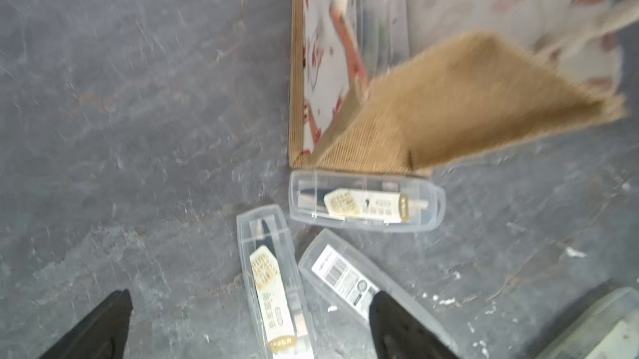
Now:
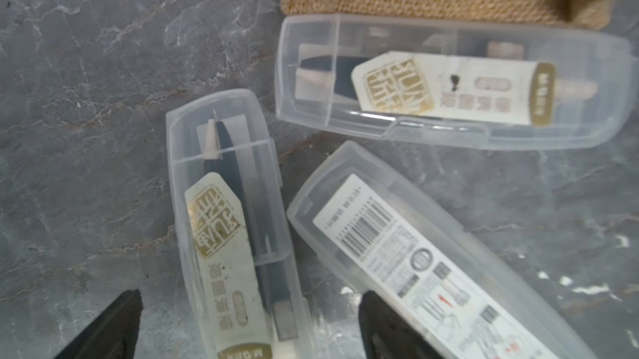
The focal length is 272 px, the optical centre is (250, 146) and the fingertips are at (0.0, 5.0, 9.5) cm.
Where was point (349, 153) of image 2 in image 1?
[325, 234]
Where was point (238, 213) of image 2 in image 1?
[276, 266]
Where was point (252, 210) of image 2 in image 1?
[281, 265]
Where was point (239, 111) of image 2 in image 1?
[271, 214]
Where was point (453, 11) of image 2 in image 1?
[365, 169]
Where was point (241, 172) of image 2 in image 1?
[274, 245]
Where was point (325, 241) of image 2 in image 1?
[318, 278]
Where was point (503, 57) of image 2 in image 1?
[387, 190]
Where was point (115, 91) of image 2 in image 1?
[206, 203]
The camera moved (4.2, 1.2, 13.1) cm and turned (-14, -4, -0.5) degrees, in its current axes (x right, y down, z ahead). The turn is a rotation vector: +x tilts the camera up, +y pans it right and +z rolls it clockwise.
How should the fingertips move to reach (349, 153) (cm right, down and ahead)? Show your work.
Match in image 1: (325, 234)
Lens distortion: small, but non-square pixels can throw off triangulation
Estimated depth: about 11.0 cm
Right of the camera = (x - centre x) * depth / focal length = (349 - 250) * 11.0 / 272 = 4.0 cm
Down from the camera = (y - centre y) * depth / focal length = (153 - 146) * 11.0 / 272 = 0.3 cm
From the fingertips = (right, down, depth) - fingertips = (4.0, 0.3, 11.0) - (0.0, 5.0, 9.5) = (4.0, -4.7, 1.5) cm
Between the fingers? no
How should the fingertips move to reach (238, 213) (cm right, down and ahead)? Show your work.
Match in image 1: (276, 266)
Lens distortion: small
Without the rotation = (276, 266) rotated by (14, 4, 0.5) degrees = (292, 194)
Parallax in x = 292 - 238 = 54 px
Pixels from centre = 292 - 250 = 42 px
Depth = (focal length * move right - pixels from centre * move ahead) / parallax = (272 * 4.2 - 42 * 13.1) / 54 = (1142.4 - 550.2) / 54 = 592.2 / 54 = 11.0 cm
Right of the camera: about -0.5 cm
Down from the camera: about 2.5 cm
From the fingertips = (right, down, depth) - fingertips = (-0.5, 2.5, 11.0) - (0.0, 5.0, 9.5) = (-0.5, -2.5, 1.5) cm
Between the fingers? no
